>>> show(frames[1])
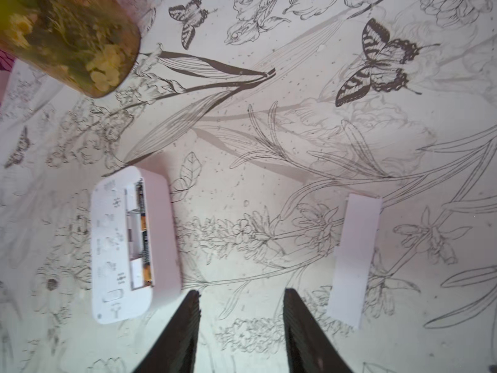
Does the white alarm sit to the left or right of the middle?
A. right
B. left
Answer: B.
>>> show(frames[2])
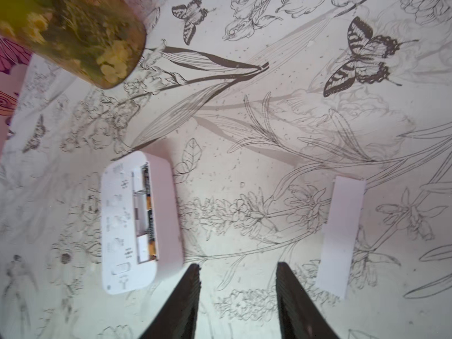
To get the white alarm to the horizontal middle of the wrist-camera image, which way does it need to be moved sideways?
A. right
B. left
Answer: A.
